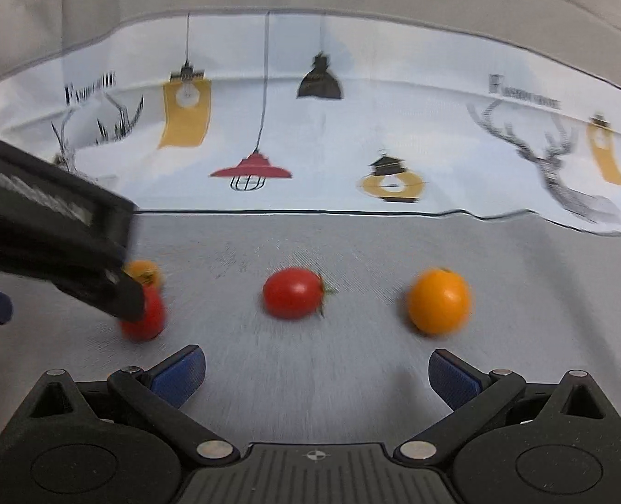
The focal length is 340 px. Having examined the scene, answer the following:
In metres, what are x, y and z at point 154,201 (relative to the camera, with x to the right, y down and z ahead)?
(-0.144, -0.048, 0.295)

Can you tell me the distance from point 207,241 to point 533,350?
0.771 ft

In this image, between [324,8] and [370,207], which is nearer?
[370,207]

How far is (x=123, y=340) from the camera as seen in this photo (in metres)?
0.177

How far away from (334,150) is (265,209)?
11.9 cm

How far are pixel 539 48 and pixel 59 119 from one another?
700 millimetres

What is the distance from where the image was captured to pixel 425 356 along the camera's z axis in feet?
0.572

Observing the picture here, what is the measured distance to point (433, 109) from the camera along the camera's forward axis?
0.393 m

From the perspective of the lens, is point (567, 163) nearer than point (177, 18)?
No

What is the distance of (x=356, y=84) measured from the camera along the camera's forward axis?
1.300 ft

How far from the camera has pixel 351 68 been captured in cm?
39.0

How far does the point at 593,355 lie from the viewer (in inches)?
6.21

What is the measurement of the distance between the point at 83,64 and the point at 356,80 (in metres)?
0.368

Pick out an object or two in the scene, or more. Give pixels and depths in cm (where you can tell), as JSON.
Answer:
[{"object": "white patterned band", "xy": [367, 145]}, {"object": "orange fruit", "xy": [439, 300], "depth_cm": 17.6}]

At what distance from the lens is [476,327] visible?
0.613 feet

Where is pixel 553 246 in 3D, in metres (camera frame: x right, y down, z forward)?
(0.205, -0.008, 0.241)

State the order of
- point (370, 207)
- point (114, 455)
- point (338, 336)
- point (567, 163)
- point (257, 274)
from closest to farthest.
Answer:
point (114, 455)
point (338, 336)
point (257, 274)
point (370, 207)
point (567, 163)

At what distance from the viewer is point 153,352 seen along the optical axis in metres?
0.173
